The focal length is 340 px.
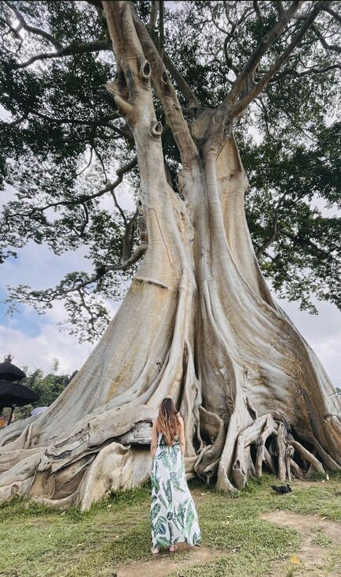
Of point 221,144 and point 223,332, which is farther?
point 221,144

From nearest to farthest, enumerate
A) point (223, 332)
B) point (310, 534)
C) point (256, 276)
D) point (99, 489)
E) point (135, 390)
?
1. point (310, 534)
2. point (99, 489)
3. point (135, 390)
4. point (223, 332)
5. point (256, 276)

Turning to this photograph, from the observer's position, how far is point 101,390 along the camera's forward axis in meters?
4.39

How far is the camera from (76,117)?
8992 millimetres

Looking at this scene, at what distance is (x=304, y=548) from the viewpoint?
7.22 ft

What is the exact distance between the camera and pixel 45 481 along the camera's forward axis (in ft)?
11.3

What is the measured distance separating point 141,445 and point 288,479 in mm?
1834

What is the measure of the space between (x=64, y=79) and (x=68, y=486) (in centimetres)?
854

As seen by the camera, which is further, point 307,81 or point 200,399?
point 307,81

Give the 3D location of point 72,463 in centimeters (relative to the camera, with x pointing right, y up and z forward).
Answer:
(-98, -175, 343)

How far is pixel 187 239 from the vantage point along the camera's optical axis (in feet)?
21.0

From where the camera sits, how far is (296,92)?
940 centimetres

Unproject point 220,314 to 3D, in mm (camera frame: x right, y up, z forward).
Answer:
(805, -419, 5520)

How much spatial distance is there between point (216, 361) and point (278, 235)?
321 inches

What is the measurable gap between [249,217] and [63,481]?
10026mm

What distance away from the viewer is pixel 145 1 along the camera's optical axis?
539cm

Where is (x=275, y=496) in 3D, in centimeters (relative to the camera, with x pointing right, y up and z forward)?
(104, -206, 341)

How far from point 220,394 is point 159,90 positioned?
5760 mm

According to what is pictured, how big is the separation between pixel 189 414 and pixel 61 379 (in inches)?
1073

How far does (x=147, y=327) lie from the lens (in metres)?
4.98

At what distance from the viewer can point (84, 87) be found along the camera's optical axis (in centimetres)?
834

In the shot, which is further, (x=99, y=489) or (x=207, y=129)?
(x=207, y=129)

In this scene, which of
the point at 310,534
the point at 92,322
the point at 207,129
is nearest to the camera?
the point at 310,534
